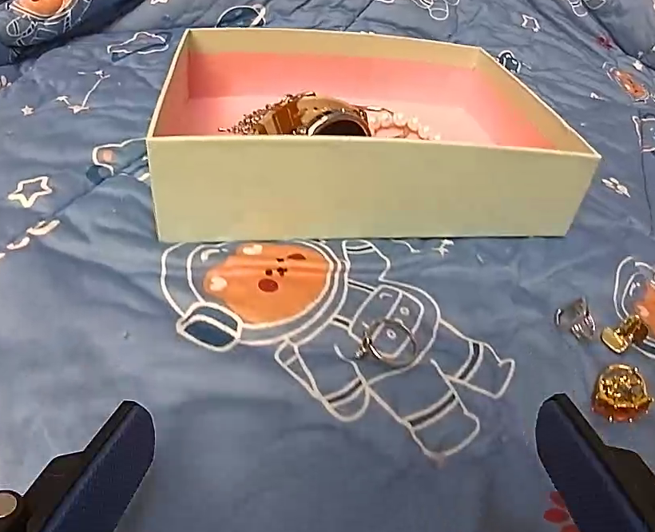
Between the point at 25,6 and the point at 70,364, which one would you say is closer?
the point at 70,364

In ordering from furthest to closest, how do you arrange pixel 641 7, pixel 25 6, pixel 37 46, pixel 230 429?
pixel 641 7, pixel 37 46, pixel 25 6, pixel 230 429

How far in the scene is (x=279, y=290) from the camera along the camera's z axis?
180 mm

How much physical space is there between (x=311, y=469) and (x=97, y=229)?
0.133 m

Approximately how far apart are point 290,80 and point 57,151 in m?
0.155

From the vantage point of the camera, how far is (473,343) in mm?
176

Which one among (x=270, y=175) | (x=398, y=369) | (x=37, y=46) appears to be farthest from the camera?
(x=37, y=46)

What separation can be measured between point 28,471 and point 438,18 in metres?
0.488

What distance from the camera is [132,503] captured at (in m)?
0.114

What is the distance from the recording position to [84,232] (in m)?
0.189

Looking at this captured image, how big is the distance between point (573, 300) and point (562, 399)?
117 millimetres

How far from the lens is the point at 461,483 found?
0.433 feet

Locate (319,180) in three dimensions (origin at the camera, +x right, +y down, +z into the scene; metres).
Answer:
(-0.003, -0.033, 0.189)

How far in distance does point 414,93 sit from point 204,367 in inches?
9.98

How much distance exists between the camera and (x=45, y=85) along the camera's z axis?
28.1 cm

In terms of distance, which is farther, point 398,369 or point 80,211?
point 80,211

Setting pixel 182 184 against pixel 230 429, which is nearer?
pixel 230 429

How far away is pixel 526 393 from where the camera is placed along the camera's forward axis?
16.1cm

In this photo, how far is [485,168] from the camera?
196mm

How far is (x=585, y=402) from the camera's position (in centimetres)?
16.1

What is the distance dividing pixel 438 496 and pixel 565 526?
43 millimetres

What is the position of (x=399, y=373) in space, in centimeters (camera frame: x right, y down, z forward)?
(2.4, 3.6, 16.1)

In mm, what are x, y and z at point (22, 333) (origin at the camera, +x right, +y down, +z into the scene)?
(-106, 23, 145)
